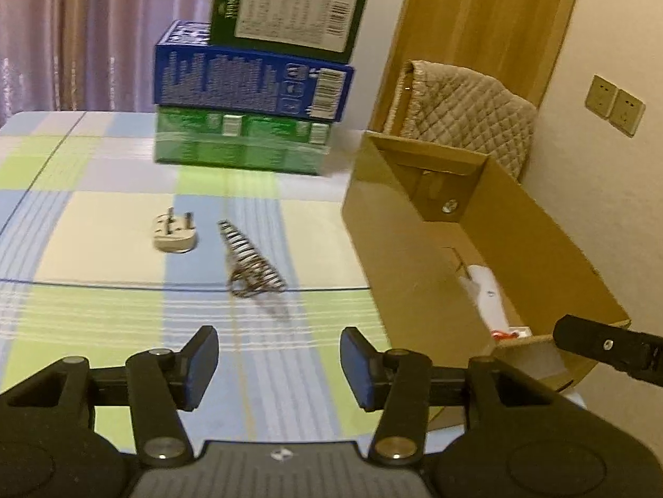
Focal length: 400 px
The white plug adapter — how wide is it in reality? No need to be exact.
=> I'd say 5 cm.
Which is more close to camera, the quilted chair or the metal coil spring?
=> It looks like the metal coil spring is nearer.
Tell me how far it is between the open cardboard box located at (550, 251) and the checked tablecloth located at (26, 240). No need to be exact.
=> ~63 cm
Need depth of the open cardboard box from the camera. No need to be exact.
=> Somewhere near 40 cm.
